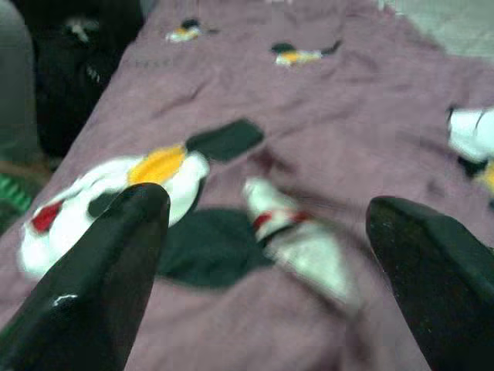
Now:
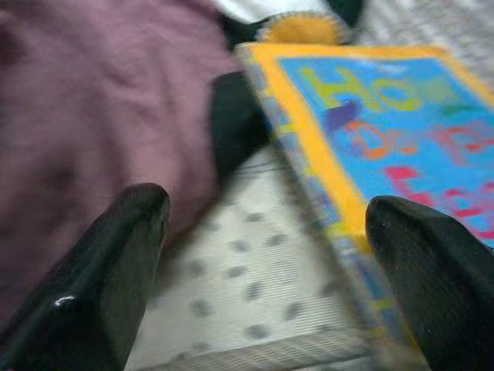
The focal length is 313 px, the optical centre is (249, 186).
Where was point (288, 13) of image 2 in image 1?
out of view
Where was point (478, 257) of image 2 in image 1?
on the gripper
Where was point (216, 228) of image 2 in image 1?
out of view
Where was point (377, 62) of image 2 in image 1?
out of view
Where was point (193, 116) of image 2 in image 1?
out of view
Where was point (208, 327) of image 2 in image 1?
out of view
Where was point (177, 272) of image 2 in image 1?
out of view
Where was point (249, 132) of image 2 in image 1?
out of view
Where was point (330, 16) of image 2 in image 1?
out of view
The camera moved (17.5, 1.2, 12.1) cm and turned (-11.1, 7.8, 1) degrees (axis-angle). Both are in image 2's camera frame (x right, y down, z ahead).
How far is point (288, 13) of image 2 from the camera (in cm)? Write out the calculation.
Match in image 1: out of view, so can't triangulate
Depth ≈ 20.4 cm
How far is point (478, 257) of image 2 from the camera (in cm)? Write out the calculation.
Match in image 1: it moves with the camera, so can't triangulate
Depth ≈ 6.2 cm
